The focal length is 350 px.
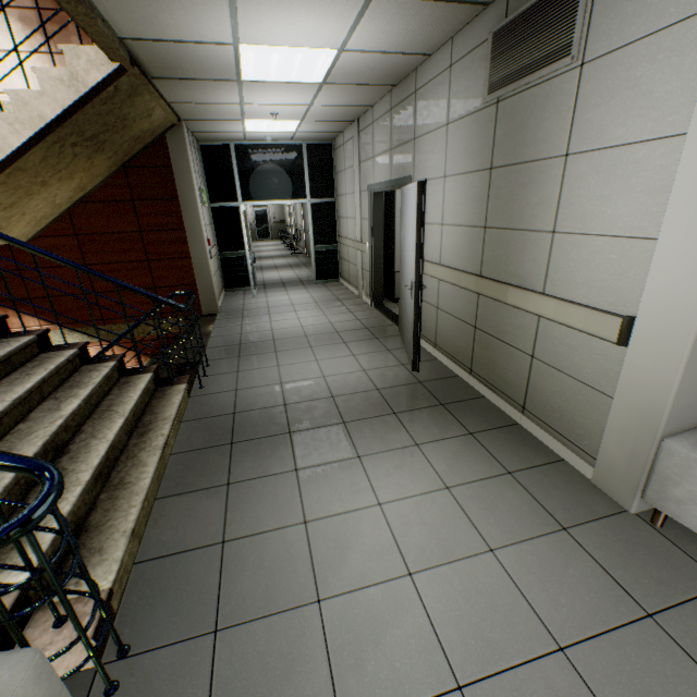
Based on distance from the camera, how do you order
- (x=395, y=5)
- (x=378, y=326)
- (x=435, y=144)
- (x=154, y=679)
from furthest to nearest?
(x=378, y=326)
(x=435, y=144)
(x=395, y=5)
(x=154, y=679)

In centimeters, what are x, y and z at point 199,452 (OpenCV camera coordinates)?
(-125, 87, 292)

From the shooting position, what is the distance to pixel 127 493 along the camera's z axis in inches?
89.7

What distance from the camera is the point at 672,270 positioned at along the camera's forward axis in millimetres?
1786

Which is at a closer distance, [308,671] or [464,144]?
[308,671]

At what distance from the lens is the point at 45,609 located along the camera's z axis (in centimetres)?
162

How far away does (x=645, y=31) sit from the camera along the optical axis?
70.4 inches

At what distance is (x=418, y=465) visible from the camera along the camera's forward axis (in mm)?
2662

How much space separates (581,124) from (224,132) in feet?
21.8

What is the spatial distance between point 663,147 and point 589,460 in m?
1.94

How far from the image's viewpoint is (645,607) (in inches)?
66.3

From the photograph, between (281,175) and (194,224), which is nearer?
(194,224)

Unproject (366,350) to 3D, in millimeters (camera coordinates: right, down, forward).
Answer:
(249, 23, 4836)

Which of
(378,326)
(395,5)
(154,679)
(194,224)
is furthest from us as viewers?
(194,224)

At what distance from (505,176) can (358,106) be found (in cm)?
367

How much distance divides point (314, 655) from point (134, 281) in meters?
6.67

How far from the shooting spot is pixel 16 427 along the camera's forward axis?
7.98 ft

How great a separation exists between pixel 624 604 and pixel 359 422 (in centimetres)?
205

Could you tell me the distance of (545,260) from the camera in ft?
8.56

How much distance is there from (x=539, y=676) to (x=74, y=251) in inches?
306

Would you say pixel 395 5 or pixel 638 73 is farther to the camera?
pixel 395 5

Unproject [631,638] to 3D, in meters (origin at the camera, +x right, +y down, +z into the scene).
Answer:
(1.27, 1.31, 1.57)

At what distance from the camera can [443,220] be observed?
392 centimetres
